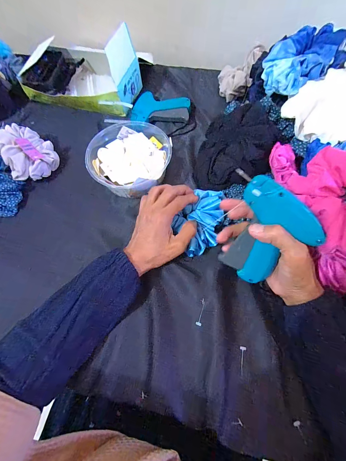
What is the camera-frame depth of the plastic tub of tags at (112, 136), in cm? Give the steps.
Edges: (84, 158), (171, 158)
Actual size across the line of sight ≈ 15.6 cm
Size in the image = 171 - 84 = 87 px
Focal length ≈ 220 px
Depth = focal length · actual size / size in the image = 220 · 15.6 / 87 = 39.4 cm
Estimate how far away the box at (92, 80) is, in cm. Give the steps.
Edges: (17, 78), (141, 78)
Actual size across the line of sight ≈ 26.5 cm
Size in the image = 141 - 17 = 124 px
Depth = focal length · actual size / size in the image = 220 · 26.5 / 124 = 47.0 cm
